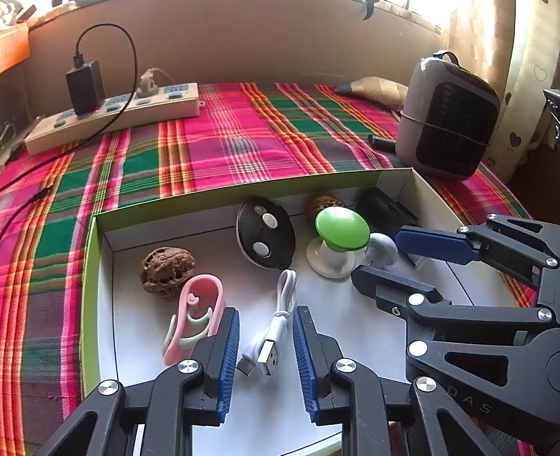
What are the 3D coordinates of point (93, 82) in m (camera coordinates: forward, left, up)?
(0.234, 0.226, 0.187)

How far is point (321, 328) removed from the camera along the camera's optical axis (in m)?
0.14

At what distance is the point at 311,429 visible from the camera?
0.10 metres

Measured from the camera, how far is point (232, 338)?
3.70 inches

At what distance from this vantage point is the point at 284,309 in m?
0.13

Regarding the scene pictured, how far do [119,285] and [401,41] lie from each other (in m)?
0.68

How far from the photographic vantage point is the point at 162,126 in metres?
0.27

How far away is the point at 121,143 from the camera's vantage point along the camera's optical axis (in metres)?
0.25

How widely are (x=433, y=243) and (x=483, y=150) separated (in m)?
0.19

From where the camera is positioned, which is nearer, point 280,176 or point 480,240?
point 480,240

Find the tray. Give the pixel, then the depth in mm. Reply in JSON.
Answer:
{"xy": [92, 299], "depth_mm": 102}

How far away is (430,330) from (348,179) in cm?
12.3

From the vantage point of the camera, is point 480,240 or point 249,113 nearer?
point 480,240

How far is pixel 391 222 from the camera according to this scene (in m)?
0.18

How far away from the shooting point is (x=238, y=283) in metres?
0.15

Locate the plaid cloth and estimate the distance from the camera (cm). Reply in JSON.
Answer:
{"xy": [222, 134], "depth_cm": 27.2}

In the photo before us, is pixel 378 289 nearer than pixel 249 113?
Yes

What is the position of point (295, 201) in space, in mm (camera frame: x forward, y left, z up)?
(181, -11, 18)

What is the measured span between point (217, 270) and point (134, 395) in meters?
0.10
